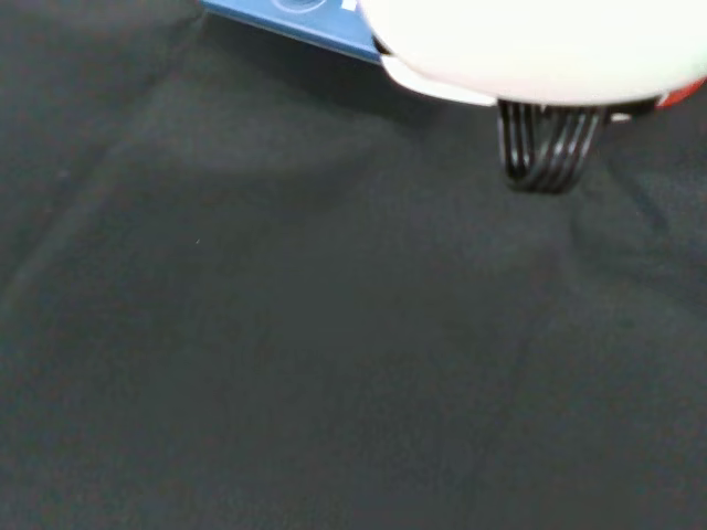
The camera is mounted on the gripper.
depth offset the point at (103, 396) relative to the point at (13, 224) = -0.047 m
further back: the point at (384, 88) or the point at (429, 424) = the point at (384, 88)
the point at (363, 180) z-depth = 0.343 m
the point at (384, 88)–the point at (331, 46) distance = 0.036 m
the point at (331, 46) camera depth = 0.351 m
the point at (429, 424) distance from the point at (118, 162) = 0.216 m
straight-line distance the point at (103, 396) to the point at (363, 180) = 0.161 m
